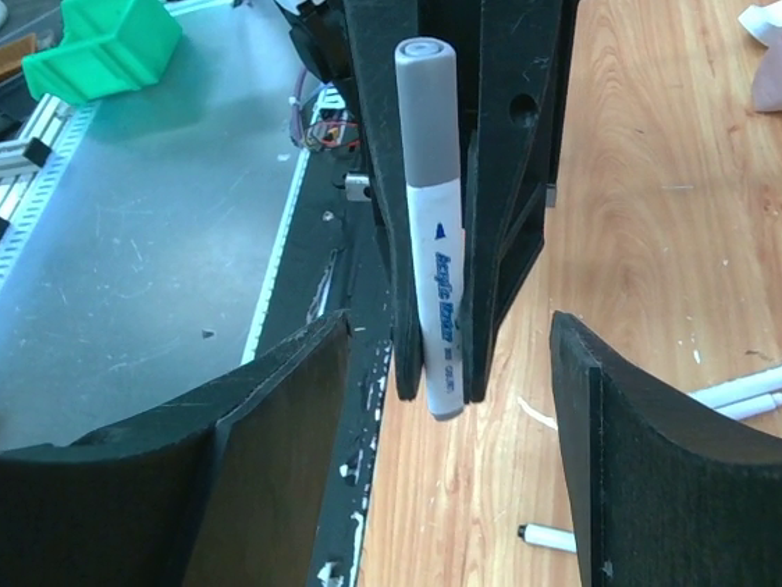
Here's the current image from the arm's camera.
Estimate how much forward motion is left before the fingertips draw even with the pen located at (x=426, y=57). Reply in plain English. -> In the pointing direction, the distance still to close between the jaws and the pen located at (x=426, y=57) is 2.2 cm.
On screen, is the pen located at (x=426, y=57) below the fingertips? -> No.
